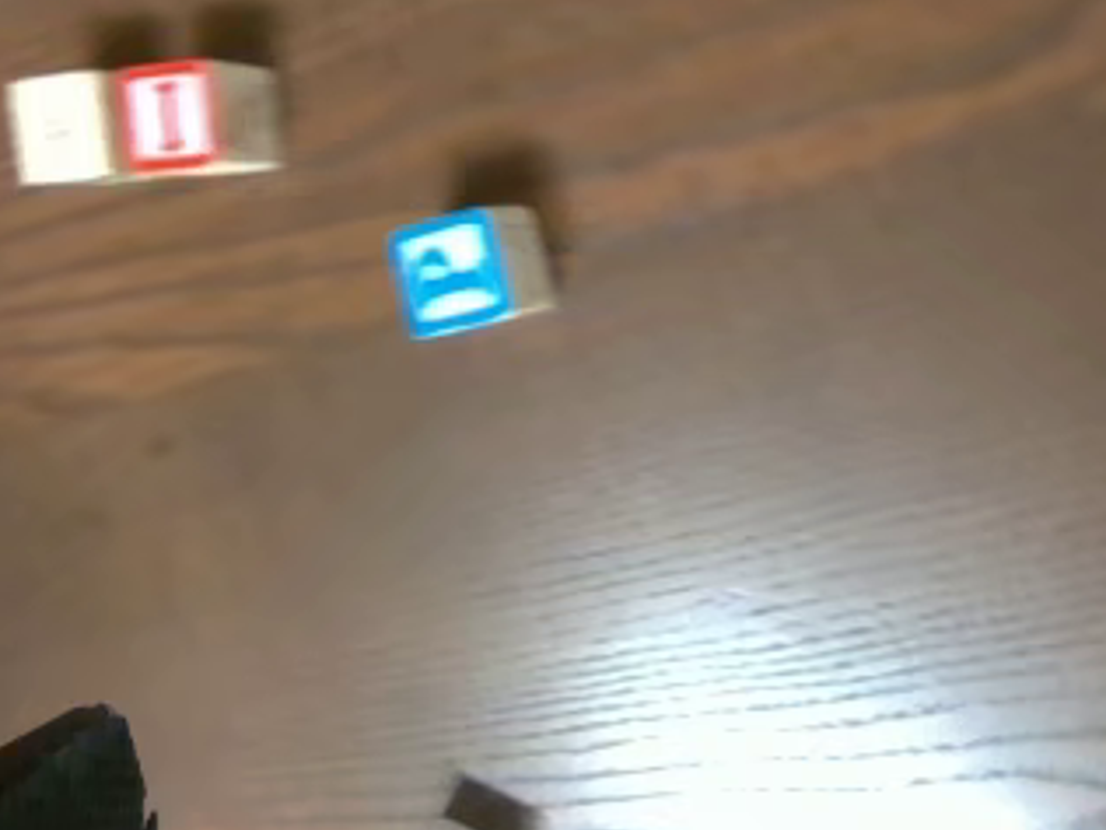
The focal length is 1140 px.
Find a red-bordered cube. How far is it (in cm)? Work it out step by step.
Position in the image: (194, 103)
Opposite edges: (197, 61), (197, 173)
Size in pixels = 173 - 61 = 112 px
Physical size ≈ 3.1 cm
Depth = focal length × physical size / size in pixels = 1140 × 3.1 / 112 = 31.6 cm
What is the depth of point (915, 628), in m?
0.311
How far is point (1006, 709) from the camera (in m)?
0.308
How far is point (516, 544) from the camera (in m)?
0.342
